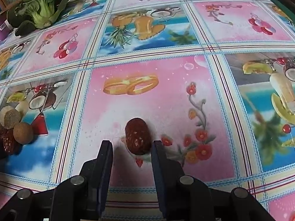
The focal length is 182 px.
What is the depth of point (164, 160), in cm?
9.6
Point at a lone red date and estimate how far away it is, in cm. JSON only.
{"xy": [137, 139], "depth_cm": 12.1}
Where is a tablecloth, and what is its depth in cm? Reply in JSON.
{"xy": [154, 41], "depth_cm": 21.0}
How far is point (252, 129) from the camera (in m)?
0.12
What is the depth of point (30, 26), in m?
0.34
